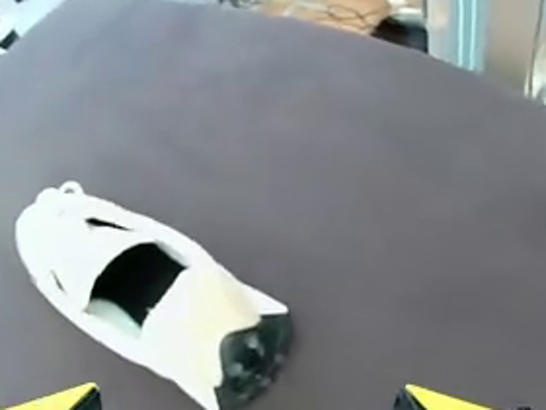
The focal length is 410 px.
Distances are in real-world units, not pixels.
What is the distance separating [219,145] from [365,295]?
21.5cm

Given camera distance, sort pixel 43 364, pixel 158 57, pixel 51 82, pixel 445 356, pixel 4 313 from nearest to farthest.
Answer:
pixel 445 356 < pixel 43 364 < pixel 4 313 < pixel 158 57 < pixel 51 82

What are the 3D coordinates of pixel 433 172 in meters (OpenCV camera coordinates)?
(0.138, -0.029, 0.336)

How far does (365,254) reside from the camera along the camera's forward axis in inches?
12.31

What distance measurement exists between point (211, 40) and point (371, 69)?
0.23 m

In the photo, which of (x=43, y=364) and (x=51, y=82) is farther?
(x=51, y=82)

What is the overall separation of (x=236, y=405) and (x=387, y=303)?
0.13 metres

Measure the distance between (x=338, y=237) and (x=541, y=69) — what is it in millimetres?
681

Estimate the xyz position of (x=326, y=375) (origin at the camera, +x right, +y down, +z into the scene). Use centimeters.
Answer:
(3.8, 11.8, 26.9)

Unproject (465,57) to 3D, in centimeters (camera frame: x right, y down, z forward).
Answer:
(35.9, -27.9, 68.0)

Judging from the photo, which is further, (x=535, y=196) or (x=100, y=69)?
(x=100, y=69)

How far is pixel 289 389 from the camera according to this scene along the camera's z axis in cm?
26.9

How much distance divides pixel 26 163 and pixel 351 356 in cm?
50.3

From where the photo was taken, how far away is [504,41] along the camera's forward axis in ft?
2.04

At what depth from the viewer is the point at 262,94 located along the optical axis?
17.45 inches

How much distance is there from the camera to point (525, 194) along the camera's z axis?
0.992 ft

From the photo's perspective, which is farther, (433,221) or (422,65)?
(422,65)

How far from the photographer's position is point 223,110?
1.461 feet

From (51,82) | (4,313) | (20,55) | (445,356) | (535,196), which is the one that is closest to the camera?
(445,356)

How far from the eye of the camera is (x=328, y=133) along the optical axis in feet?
1.28

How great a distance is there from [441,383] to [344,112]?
26.5 centimetres

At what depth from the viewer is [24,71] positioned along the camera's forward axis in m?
0.70

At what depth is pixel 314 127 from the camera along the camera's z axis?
39.8cm
